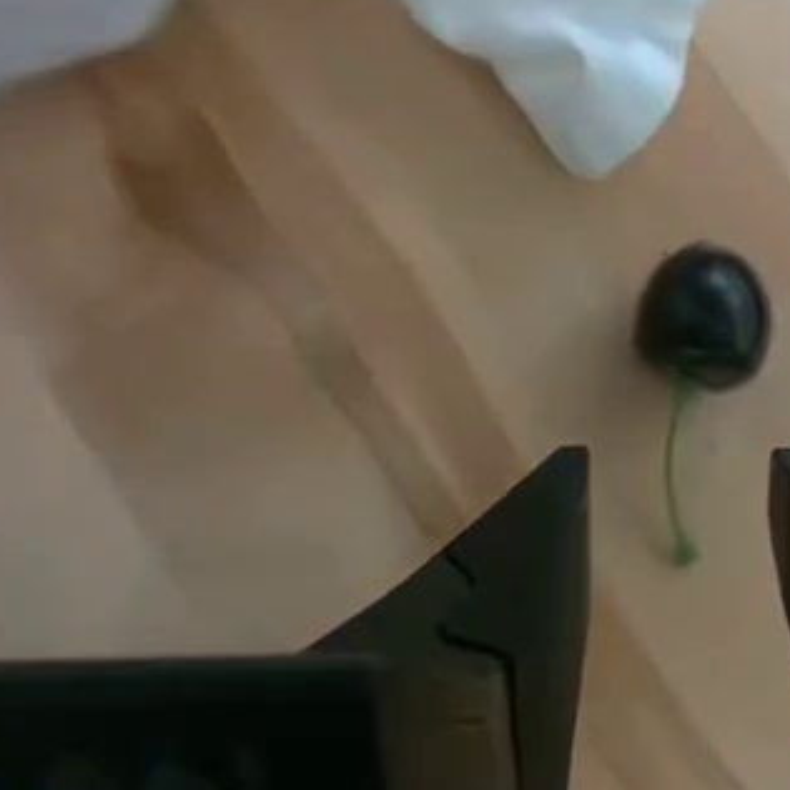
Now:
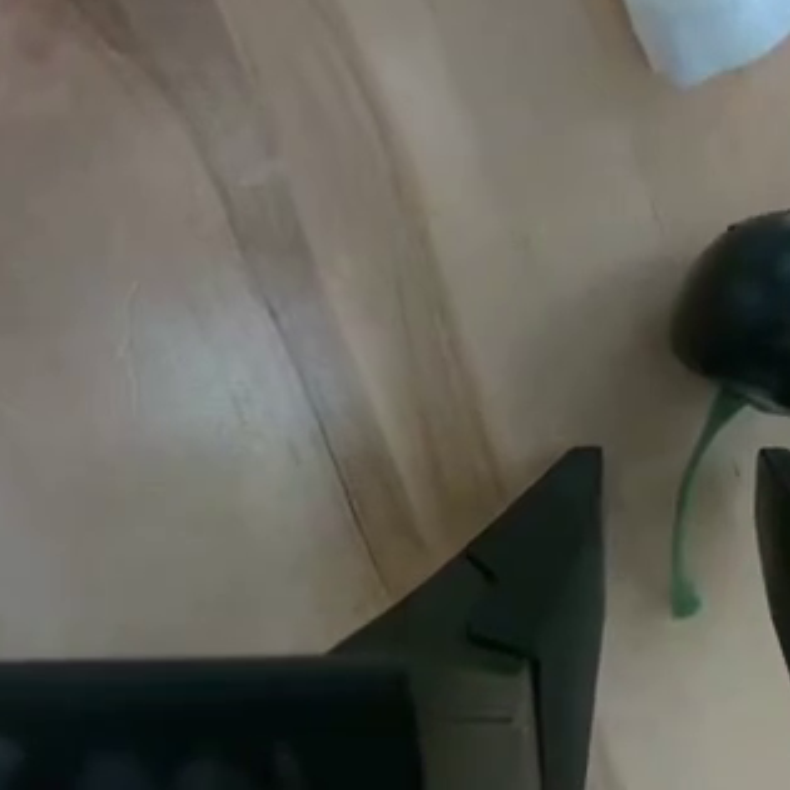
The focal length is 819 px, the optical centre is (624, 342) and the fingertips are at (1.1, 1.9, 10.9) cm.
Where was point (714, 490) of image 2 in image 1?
[692, 461]
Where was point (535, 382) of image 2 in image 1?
[541, 403]
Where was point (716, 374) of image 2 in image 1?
[672, 360]
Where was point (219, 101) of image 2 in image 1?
[278, 272]
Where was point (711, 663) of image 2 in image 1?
[716, 597]
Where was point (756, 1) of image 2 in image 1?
[628, 111]
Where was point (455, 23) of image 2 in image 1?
[426, 178]
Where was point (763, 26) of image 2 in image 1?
[638, 126]
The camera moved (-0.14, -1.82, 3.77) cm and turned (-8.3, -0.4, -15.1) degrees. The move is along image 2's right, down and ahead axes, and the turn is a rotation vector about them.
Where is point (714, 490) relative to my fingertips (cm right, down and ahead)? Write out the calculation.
Same point in image 1: (692, 461)
Lens distortion: small
Without the rotation = (692, 461) rotated by (8.3, 0.4, 15.1) degrees = (679, 357)
Shift in y = 357 - 490 = -133 px
Pixels from centre = 357 - 342 = 15 px
Depth = (focal length · move down - pixels from centre · move ahead) / shift = (819 · (-1.82) - 15 · 3.77) / (-133) = (-1490.58 - 56.55) / (-133) = -1547.13 / (-133) = 11.6 cm
Right of the camera = (x - centre x) · depth / focal length = (714 - 624) · 11.6 / 819 = 1.3 cm
Down from the camera = (y - centre y) · depth / focal length = (490 - 342) · 11.6 / 819 = 2.1 cm
Offset = (right, down, depth) - fingertips = (1.3, 2.1, 11.6) - (1.1, 1.9, 10.9) = (0.2, 0.2, 0.7) cm
Is that point where the fingertips would close? maybe
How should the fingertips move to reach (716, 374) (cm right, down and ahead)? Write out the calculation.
Same point in image 1: (672, 360)
Lens distortion: small
Without the rotation = (672, 360) rotated by (8.3, 0.4, 15.1) degrees = (687, 255)
Shift in y = 255 - 374 = -119 px
Pixels from centre = 255 - 342 = -87 px
Depth = (focal length · move down - pixels from centre · move ahead) / shift = (819 · (-1.82) - (-87) · 3.77) / (-119) = (-1490.58 - (-327.99)) / (-119) = -1162.59 / (-119) = 9.8 cm
Right of the camera = (x - centre x) · depth / focal length = (716 - 624) · 9.8 / 819 = 1.1 cm
Down from the camera = (y - centre y) · depth / focal length = (374 - 342) · 9.8 / 819 = 0.4 cm
Offset = (right, down, depth) - fingertips = (1.1, 0.4, 9.8) - (1.1, 1.9, 10.9) = (0.0, -1.5, -1.1) cm
Is that point where the fingertips would close? maybe
